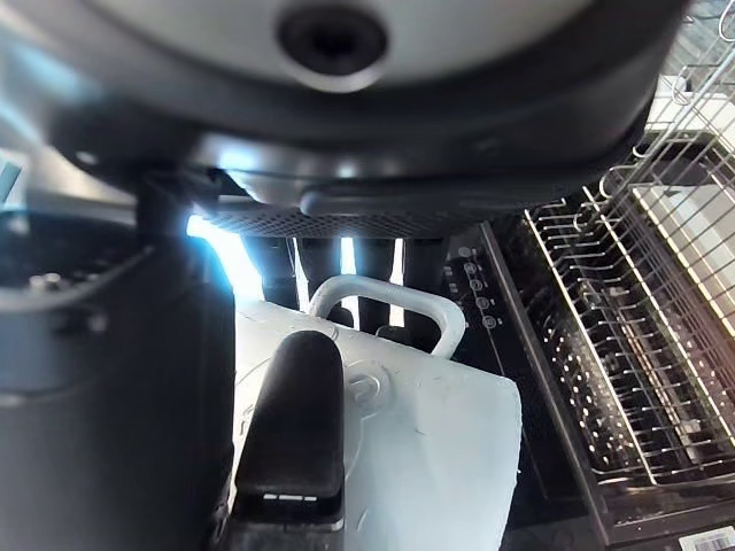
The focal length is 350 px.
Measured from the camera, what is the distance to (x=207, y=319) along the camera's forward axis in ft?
0.192

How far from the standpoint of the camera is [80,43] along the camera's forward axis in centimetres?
3.8

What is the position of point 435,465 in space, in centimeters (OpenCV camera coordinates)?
(1.9, 4.7, 9.2)

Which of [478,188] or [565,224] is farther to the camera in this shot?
[565,224]

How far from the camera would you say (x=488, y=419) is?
10.3 centimetres

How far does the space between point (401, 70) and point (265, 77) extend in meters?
0.017

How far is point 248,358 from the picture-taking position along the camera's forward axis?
99 mm

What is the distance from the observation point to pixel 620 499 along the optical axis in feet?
0.980

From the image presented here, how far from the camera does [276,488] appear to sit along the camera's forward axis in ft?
0.212

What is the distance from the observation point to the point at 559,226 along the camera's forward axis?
0.481m

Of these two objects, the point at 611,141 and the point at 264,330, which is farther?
the point at 264,330

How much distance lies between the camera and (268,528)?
63mm

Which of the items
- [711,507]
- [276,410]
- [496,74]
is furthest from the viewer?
[711,507]

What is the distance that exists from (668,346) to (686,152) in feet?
1.075

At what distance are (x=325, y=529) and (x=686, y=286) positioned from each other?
51.6 cm

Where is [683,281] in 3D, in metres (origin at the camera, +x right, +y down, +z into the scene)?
(0.378, -0.010, 0.407)
